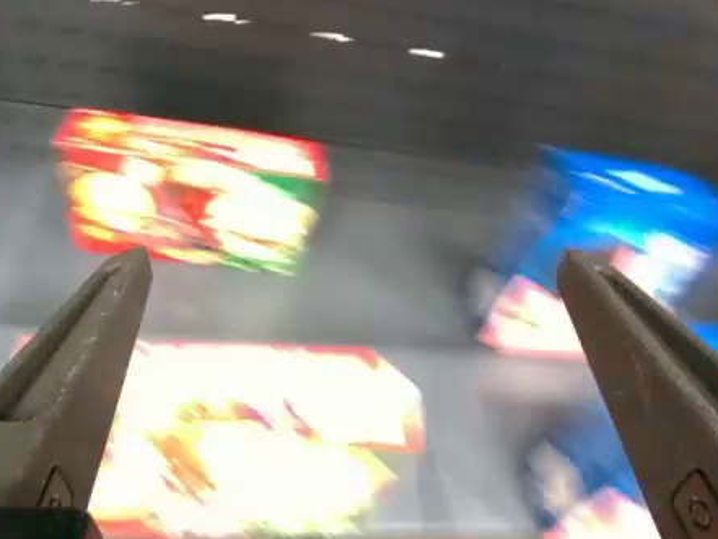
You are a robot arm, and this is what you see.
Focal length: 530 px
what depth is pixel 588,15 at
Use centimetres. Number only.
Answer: 41.0
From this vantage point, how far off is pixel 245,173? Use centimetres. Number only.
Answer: 32.4
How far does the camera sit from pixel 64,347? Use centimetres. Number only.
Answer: 8.4
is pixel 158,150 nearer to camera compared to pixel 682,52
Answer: yes
